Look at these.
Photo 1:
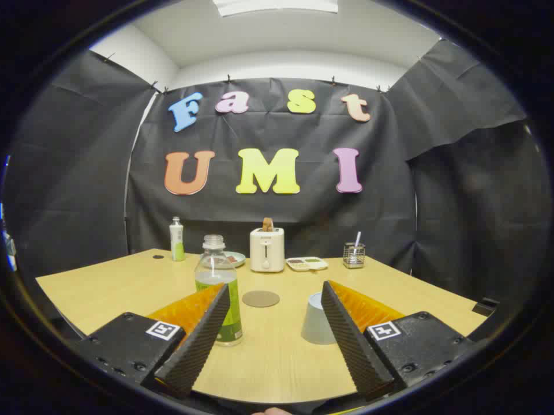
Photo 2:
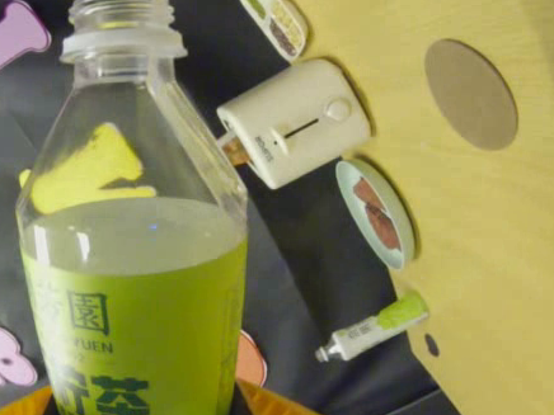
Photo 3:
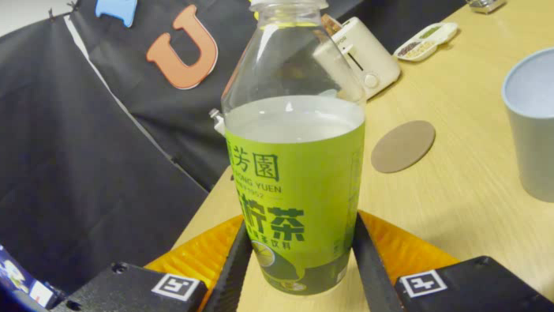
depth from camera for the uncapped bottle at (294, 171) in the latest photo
93mm

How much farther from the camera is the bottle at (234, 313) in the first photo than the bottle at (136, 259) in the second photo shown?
133mm

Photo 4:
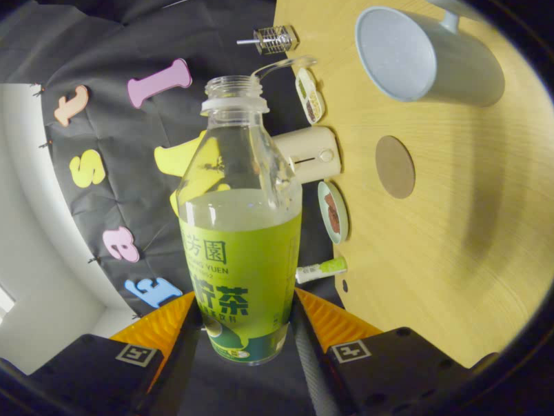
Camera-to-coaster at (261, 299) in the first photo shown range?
401mm

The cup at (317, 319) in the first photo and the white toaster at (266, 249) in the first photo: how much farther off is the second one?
419mm

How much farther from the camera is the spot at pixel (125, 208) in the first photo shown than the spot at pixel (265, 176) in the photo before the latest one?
753mm

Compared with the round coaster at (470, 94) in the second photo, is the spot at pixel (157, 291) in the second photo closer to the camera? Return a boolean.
True

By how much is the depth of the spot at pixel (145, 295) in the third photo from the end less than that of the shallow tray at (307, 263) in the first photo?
614mm

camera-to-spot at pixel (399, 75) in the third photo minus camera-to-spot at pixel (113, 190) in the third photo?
-414mm

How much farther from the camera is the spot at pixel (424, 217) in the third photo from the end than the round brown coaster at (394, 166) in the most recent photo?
270mm

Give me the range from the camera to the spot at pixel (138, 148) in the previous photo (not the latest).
982mm

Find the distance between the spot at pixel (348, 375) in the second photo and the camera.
928mm

